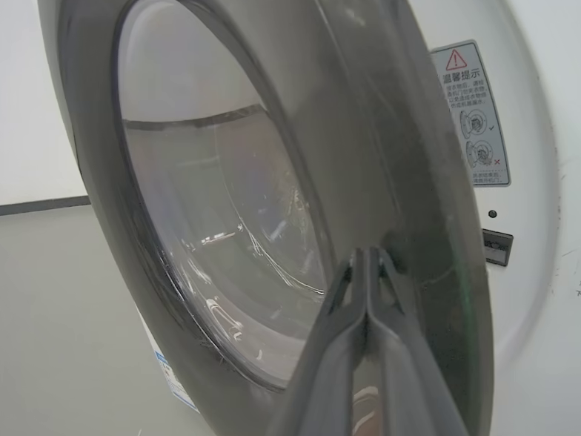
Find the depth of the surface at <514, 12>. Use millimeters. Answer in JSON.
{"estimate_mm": 180}
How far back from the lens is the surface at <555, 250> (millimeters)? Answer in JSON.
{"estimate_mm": 211}
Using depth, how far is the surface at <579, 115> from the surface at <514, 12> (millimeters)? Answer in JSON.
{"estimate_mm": 66}
